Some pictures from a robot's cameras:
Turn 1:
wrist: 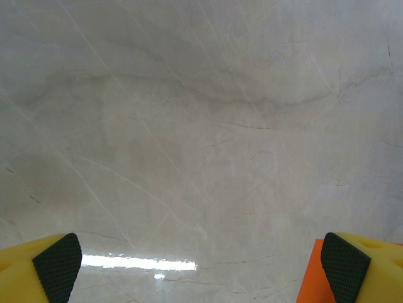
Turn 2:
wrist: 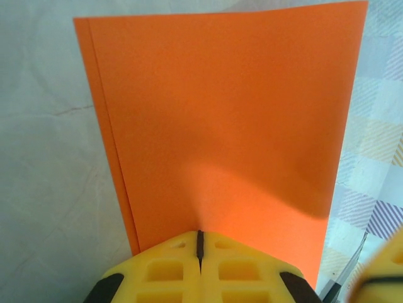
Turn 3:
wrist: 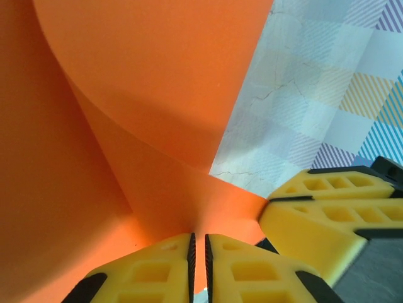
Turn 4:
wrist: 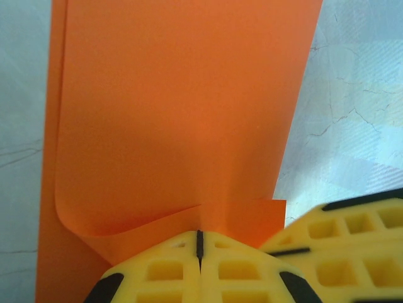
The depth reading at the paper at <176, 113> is 7 cm.
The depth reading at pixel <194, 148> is 8 cm.
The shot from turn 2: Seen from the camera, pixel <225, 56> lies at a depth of 7 cm.
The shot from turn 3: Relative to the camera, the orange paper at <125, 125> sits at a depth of 7 cm.
